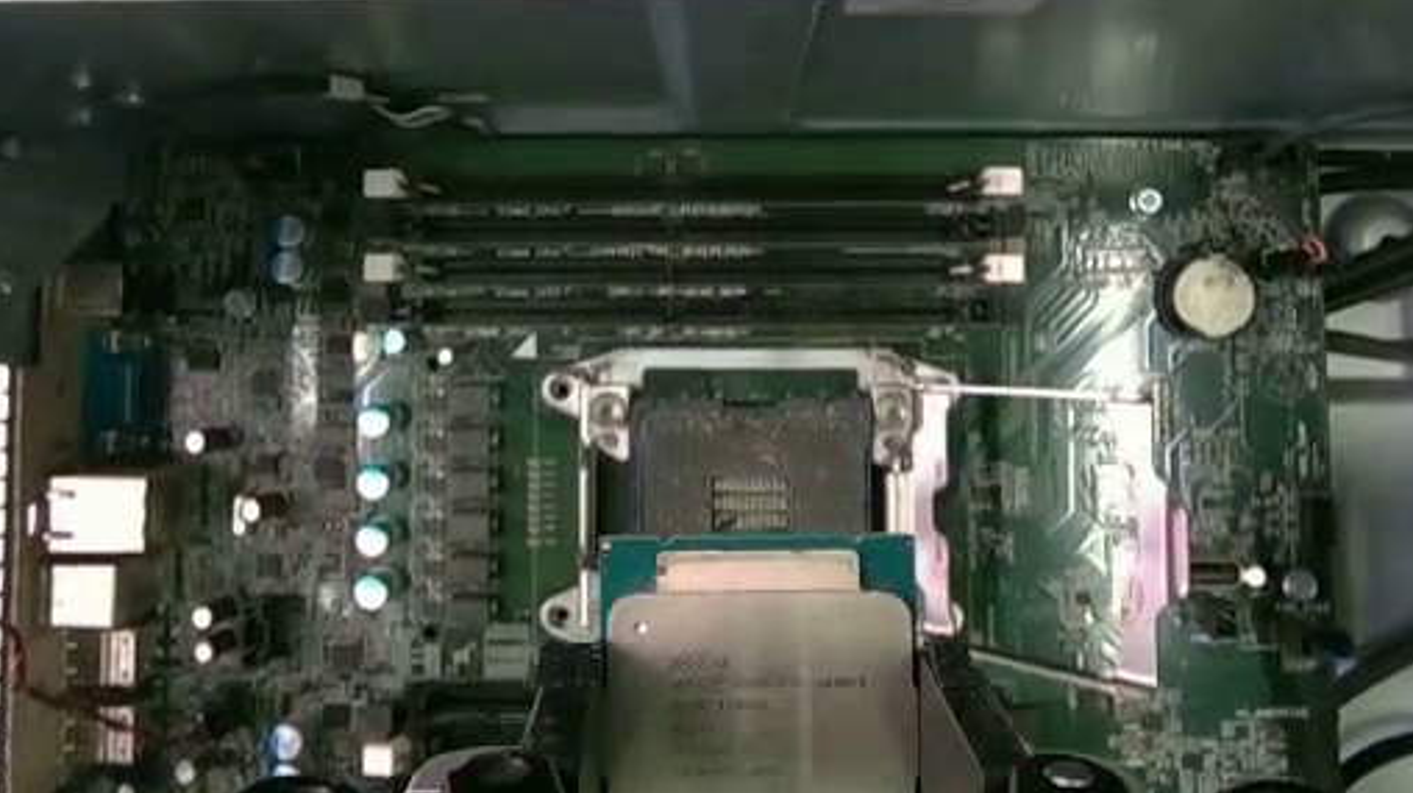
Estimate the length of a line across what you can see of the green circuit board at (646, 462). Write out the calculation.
Physical span ≈ 27.7 cm
Opposite edges: (214, 451), (1327, 480)
Span in the image = √((1327 - 214)² + (480 - 451)²) = 1113 px
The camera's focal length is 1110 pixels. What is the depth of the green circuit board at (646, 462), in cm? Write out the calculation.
Depth = focal length · physical span / span in the image = 1110 · 27.7 / 1113 = 27.6 cm
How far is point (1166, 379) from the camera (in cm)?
27.2
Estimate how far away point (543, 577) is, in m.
0.272
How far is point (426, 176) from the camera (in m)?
0.278
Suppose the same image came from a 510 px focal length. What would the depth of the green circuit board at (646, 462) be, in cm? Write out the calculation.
Depth = focal length · physical span / span in the image = 510 · 27.7 / 1113 = 12.7 cm
